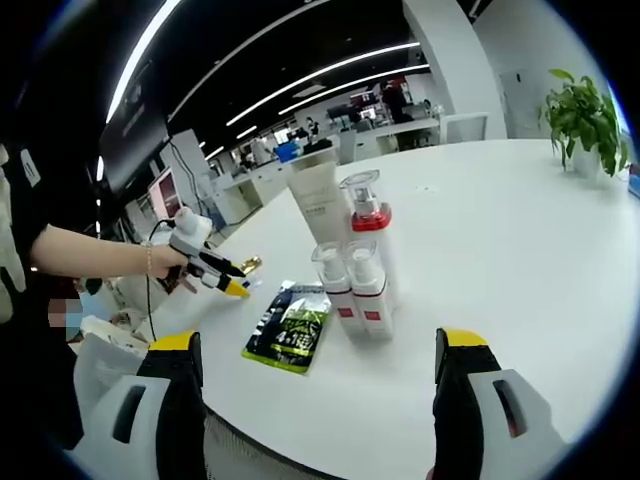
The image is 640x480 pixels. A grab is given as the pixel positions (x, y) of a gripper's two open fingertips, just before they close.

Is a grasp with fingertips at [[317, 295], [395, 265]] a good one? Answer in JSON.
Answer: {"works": true}

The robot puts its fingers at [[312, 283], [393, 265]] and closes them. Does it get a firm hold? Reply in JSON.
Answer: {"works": true}

